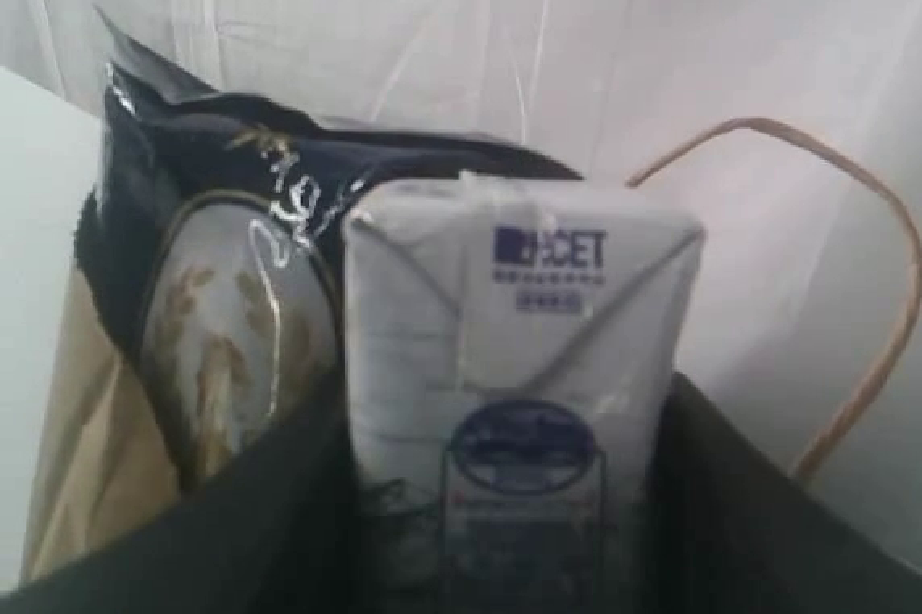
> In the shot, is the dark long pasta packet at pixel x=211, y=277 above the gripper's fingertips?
Yes.
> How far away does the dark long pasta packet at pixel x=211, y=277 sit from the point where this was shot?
The dark long pasta packet at pixel x=211, y=277 sits about 12.9 centimeters away.
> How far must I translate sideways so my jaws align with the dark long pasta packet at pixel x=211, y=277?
For the dark long pasta packet at pixel x=211, y=277: 4.8 centimeters to the left.
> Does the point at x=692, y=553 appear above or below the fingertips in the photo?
In the photo, the point at x=692, y=553 is below the fingertips.
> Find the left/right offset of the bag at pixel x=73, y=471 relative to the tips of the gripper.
Estimate: 8.0 centimeters to the left.
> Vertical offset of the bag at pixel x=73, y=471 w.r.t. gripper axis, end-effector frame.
A correction of 2.5 centimeters down.
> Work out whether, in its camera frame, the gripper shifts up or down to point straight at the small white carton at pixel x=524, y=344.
It's up.
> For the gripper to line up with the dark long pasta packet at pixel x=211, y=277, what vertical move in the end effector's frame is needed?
1.6 centimeters up relative to the gripper axis.
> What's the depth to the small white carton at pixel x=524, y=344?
Depth: 8.3 centimeters.
